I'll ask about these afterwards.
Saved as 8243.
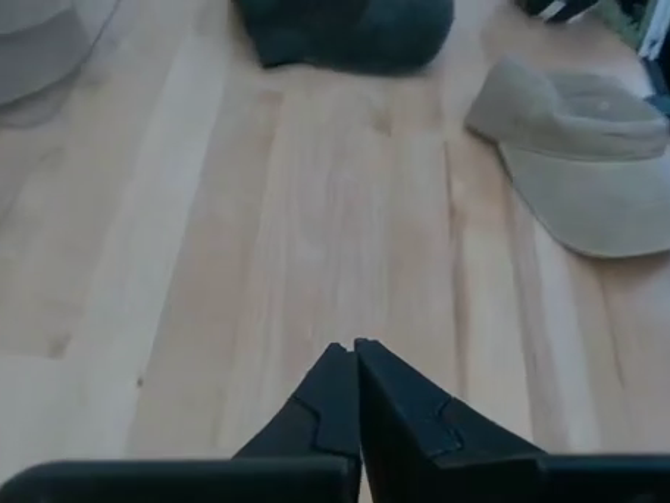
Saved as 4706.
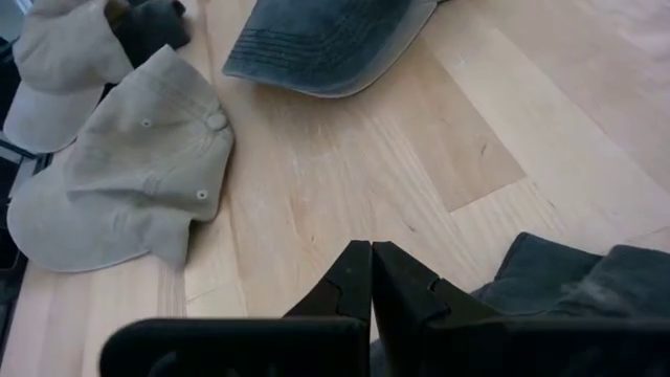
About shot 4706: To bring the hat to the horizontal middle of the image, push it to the right.
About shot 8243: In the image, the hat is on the right.
